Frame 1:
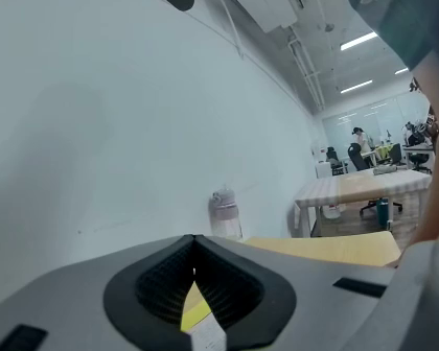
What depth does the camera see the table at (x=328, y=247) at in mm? ~540 mm
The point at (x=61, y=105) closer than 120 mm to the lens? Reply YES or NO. NO
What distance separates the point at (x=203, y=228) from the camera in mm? ~579 mm
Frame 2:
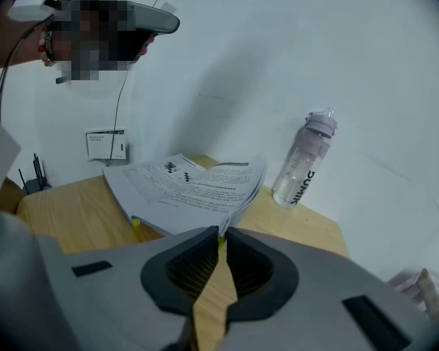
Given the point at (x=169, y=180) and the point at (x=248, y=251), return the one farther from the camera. the point at (x=169, y=180)
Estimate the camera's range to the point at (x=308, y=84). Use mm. ~265 mm
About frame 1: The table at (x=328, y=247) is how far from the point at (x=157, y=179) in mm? ~674 mm
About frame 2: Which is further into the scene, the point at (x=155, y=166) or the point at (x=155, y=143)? the point at (x=155, y=143)
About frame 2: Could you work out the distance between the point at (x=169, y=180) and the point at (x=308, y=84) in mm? ~489 mm
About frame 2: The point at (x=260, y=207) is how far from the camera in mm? ~321 mm
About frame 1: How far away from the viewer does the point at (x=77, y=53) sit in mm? ~279 mm
